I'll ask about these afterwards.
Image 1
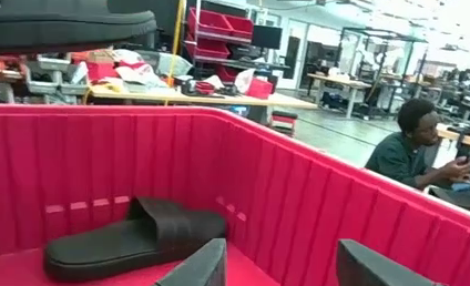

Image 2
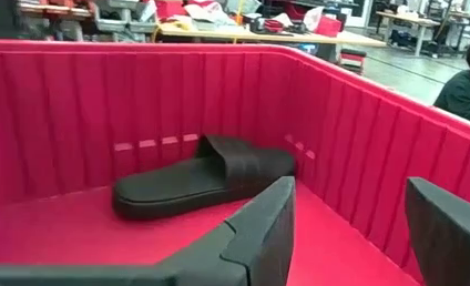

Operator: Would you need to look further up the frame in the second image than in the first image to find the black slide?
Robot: Yes
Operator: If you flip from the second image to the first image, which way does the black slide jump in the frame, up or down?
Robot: Down
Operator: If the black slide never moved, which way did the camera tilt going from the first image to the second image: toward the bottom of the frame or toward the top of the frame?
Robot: Toward the bottom of the frame
